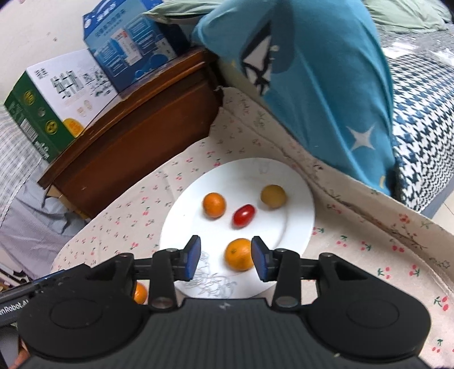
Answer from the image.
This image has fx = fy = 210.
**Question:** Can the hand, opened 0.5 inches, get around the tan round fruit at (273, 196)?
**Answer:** No.

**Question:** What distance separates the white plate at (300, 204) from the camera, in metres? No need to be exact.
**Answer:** The depth is 0.22 metres.

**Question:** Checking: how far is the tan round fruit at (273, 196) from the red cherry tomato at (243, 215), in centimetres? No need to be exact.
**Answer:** Estimated: 4 centimetres.

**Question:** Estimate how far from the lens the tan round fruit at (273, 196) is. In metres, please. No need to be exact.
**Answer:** Roughly 0.24 metres.

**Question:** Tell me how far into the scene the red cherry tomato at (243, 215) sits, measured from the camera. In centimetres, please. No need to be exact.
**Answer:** Looks like 24 centimetres.

